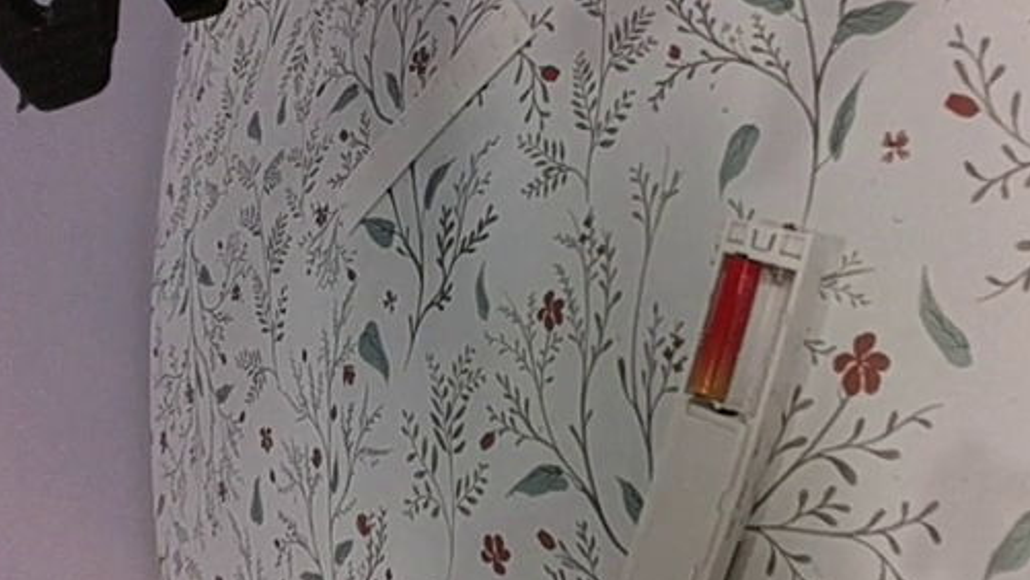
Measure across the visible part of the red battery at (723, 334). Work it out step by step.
Actual size: about 4.4 cm
Edge pixels: (705, 400), (745, 257)
Apparent size = sqrt((745 - 705)^2 + (400 - 257)^2) = 148 px
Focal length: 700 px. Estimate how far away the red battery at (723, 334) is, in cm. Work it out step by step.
Distance from the camera = focal length * actual size / apparent size = 700 * 4.4 / 148 = 20.8 cm
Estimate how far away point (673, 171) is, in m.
0.25
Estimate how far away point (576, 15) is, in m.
0.28
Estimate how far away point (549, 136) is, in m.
0.28
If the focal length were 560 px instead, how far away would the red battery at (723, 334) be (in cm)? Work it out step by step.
Distance from the camera = focal length * actual size / apparent size = 560 * 4.4 / 148 = 16.6 cm
